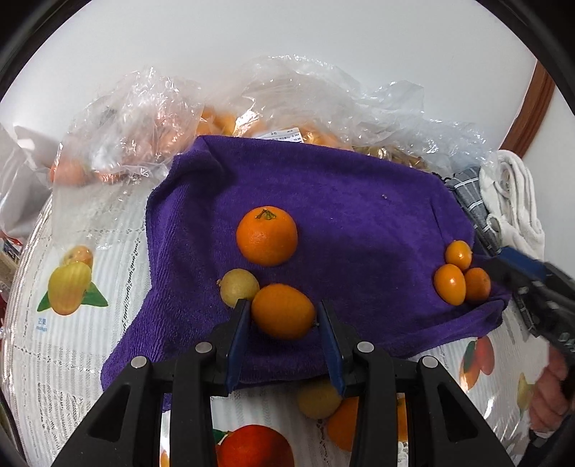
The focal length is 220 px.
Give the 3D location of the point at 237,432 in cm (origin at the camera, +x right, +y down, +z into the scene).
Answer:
(-2.9, 11.4, 8.6)

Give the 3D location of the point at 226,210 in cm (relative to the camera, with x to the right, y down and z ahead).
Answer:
(-5.3, -2.0, 18.6)

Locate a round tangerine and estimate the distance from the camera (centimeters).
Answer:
(267, 235), 13.8 centimeters

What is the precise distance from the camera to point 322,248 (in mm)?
179

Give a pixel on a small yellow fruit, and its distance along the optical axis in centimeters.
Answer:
(239, 287), 12.3 centimeters

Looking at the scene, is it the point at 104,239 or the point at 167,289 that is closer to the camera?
the point at 167,289

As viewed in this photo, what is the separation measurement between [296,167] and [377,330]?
17.8 centimetres

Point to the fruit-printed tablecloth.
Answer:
(72,287)

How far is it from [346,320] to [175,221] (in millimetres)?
134

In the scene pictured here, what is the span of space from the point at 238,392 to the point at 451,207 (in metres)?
0.321

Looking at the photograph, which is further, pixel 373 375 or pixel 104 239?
pixel 104 239

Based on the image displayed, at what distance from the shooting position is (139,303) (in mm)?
122

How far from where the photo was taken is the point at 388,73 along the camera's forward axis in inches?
9.44

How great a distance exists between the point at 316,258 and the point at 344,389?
115mm

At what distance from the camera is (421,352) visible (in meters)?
0.136

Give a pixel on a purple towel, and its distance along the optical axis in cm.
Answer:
(359, 216), 21.7 cm

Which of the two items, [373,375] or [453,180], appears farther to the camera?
[453,180]

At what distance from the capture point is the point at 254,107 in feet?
0.715

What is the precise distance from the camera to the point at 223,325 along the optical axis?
8.9cm

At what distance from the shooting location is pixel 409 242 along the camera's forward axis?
209mm

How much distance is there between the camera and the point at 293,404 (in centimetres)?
10.4
